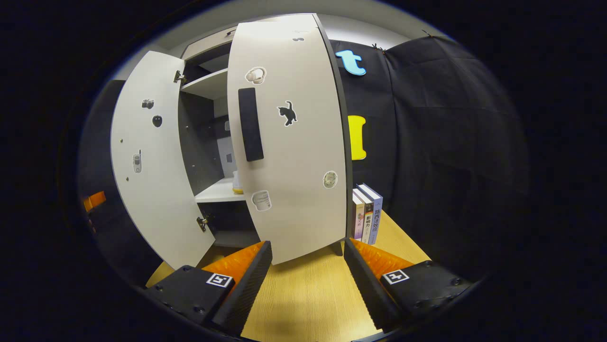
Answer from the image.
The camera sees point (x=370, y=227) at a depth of 497 millimeters.
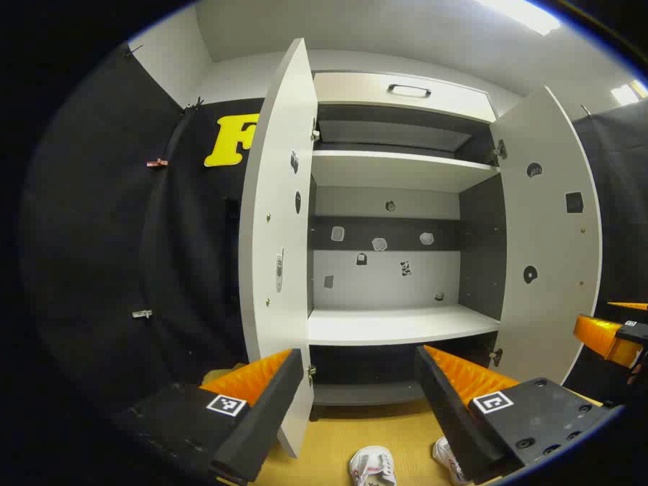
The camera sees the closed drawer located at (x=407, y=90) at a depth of 438 millimeters.
